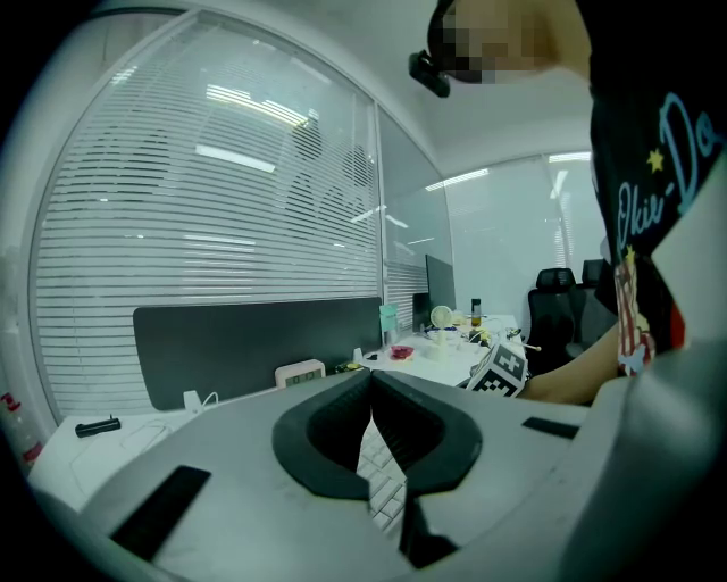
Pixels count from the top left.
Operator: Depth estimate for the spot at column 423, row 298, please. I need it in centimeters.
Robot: 107.3
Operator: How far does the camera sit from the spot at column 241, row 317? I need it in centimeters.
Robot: 36.2
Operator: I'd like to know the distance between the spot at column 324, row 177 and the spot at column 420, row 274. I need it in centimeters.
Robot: 86.7
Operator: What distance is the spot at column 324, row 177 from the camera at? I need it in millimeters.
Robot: 633
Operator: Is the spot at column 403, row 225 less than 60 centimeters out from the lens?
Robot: No
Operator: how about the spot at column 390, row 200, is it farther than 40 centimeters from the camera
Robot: Yes
